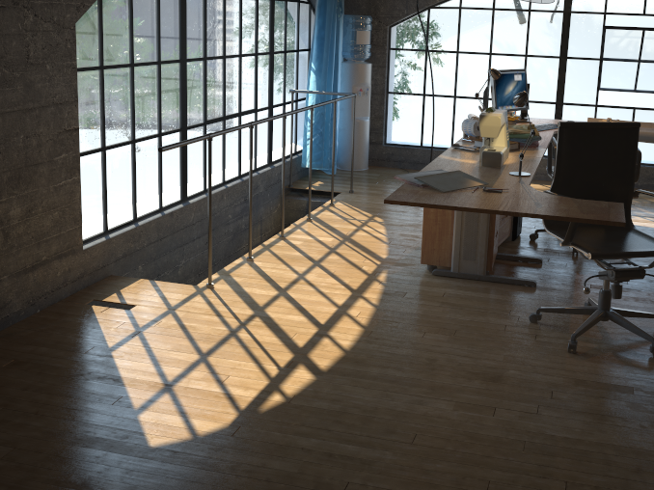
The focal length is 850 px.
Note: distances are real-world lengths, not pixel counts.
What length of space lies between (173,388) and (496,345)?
58.4 inches

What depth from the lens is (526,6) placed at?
22.0 m

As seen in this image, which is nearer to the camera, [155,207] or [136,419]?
[136,419]

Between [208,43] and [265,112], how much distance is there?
10.2m

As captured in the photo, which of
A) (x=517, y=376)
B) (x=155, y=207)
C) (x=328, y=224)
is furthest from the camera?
(x=155, y=207)

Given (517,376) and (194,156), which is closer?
(517,376)

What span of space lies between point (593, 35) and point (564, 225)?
17.6 metres

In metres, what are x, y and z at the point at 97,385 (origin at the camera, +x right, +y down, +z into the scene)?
(-0.91, 0.55, 3.47)

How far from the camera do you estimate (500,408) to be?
3.33 m

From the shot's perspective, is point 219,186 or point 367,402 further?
point 219,186

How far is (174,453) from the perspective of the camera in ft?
9.72

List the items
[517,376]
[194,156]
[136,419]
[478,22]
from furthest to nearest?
[478,22] → [194,156] → [517,376] → [136,419]

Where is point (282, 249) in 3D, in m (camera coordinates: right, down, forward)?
(-0.28, 0.03, 5.45)

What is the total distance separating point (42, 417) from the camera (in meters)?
3.20

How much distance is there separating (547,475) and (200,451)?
117 centimetres

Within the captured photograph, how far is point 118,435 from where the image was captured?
3079mm

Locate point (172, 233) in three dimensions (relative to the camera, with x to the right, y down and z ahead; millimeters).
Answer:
(-984, -74, 5498)

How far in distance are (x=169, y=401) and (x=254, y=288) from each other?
140cm

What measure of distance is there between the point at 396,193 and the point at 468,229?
1.33 metres

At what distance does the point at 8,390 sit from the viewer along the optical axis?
3.42 meters

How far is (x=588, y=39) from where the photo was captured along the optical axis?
66.6 feet

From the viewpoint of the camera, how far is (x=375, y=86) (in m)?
8.28

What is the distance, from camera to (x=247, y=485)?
278cm
